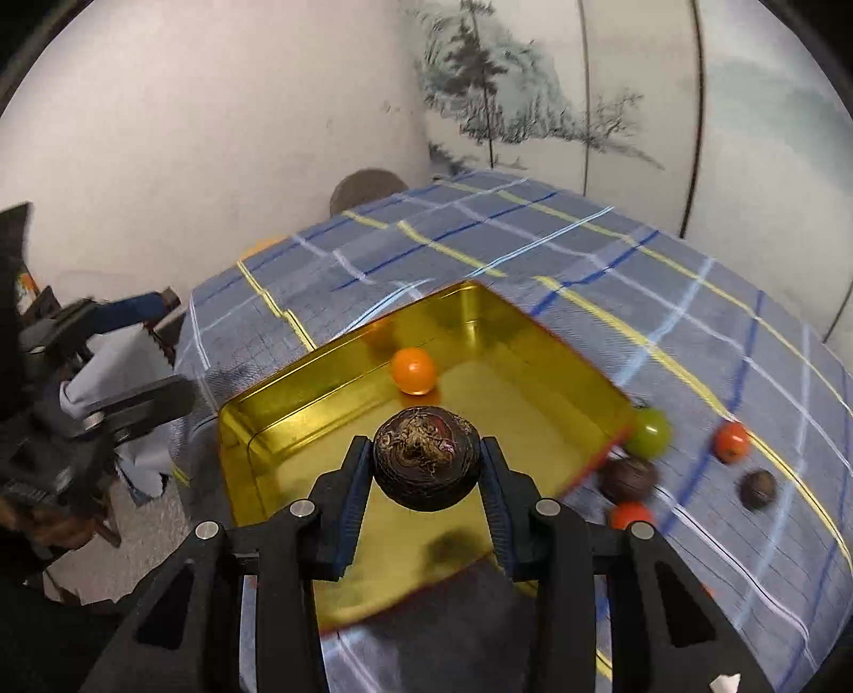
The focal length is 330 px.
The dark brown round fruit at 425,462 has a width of 1.4 inches.
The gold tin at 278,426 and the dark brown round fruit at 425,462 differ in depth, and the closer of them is the dark brown round fruit.
